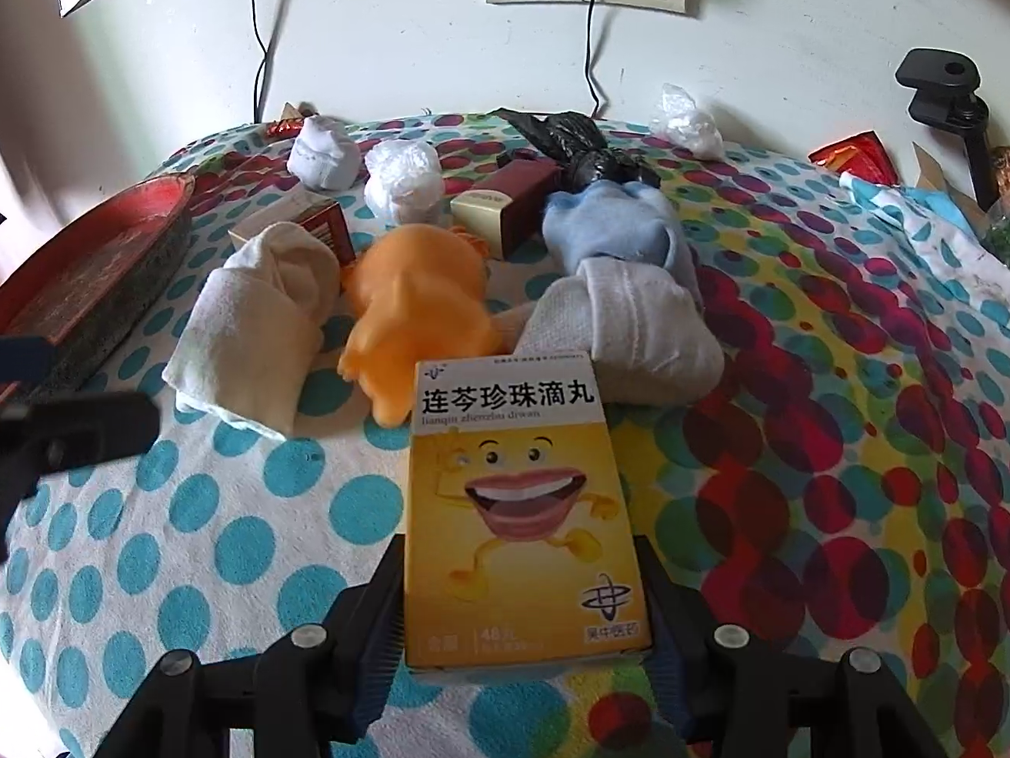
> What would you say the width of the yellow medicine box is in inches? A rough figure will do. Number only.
2
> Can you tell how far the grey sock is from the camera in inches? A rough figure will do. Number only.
5
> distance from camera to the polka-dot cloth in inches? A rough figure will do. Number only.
5
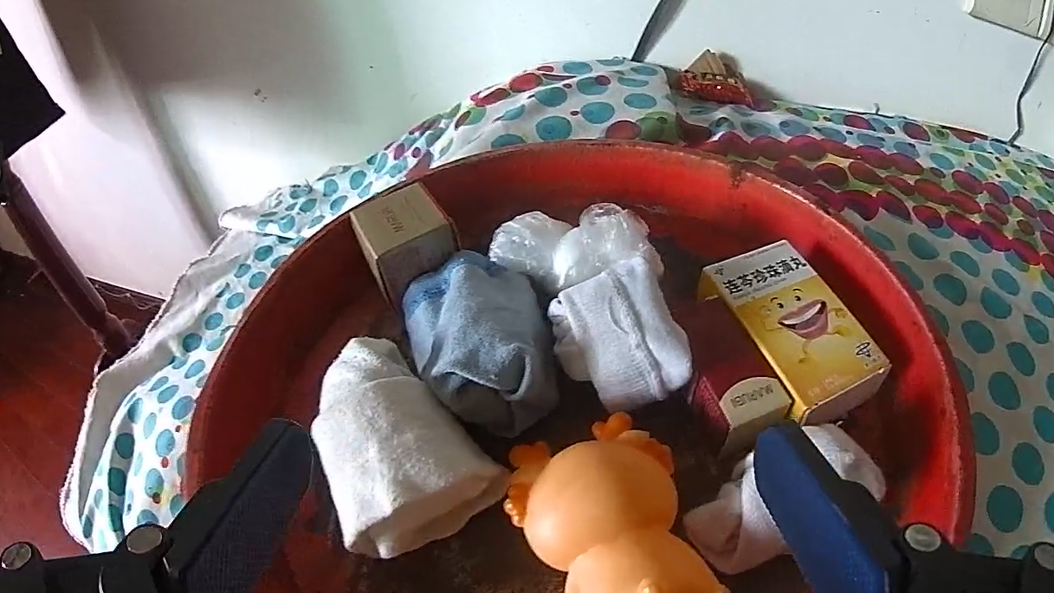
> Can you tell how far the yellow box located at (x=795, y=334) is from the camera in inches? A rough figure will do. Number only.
8
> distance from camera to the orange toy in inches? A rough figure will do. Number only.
6
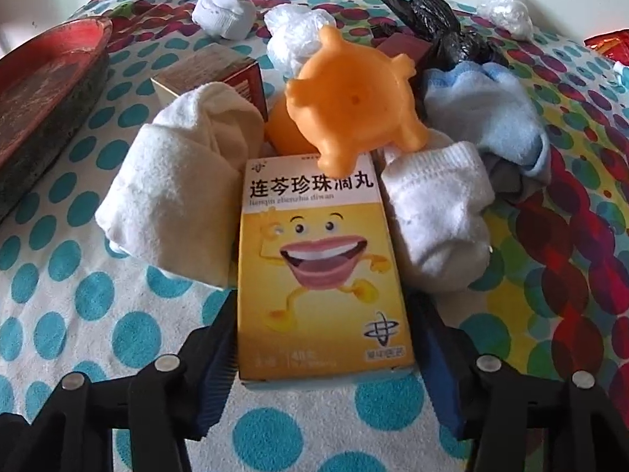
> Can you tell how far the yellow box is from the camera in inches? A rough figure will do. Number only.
4
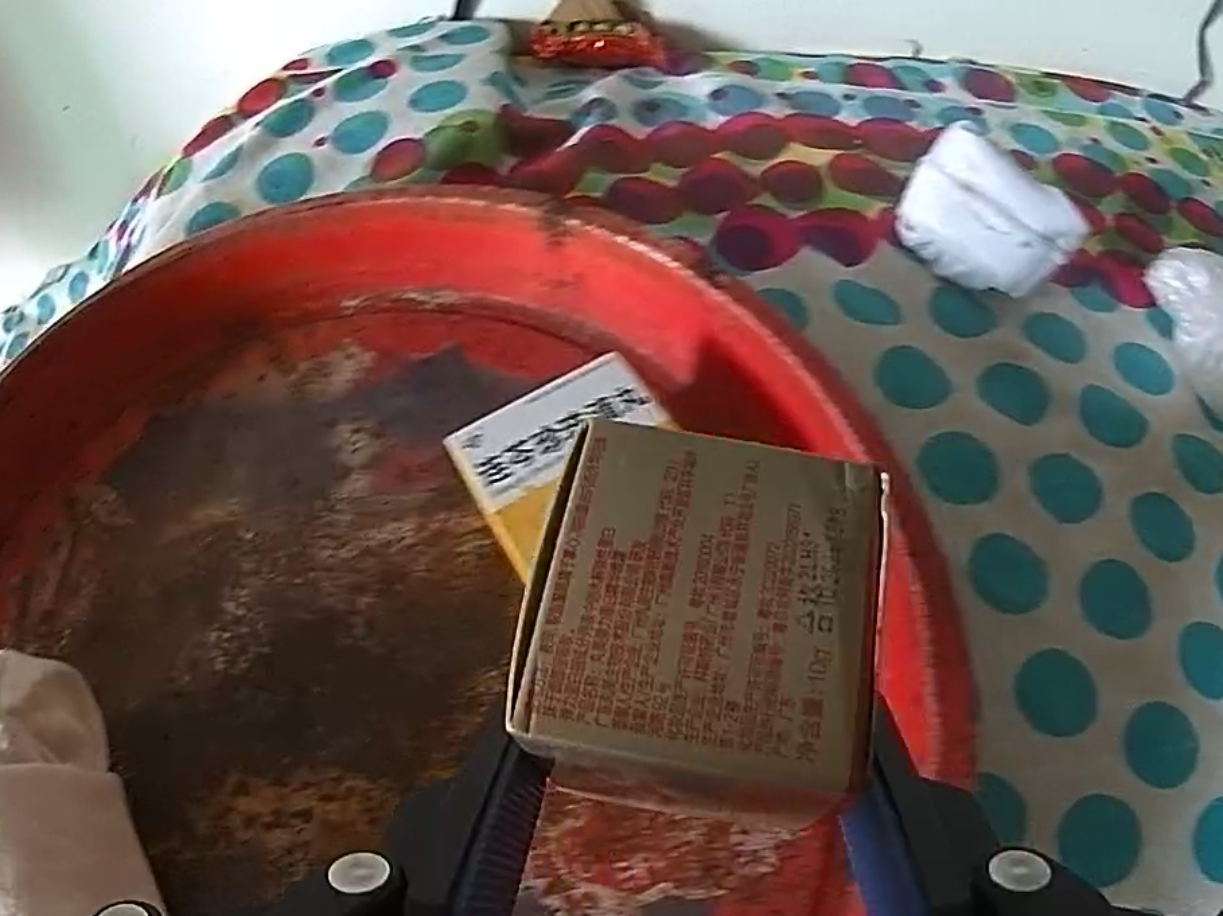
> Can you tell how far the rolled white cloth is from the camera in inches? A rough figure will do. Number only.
5
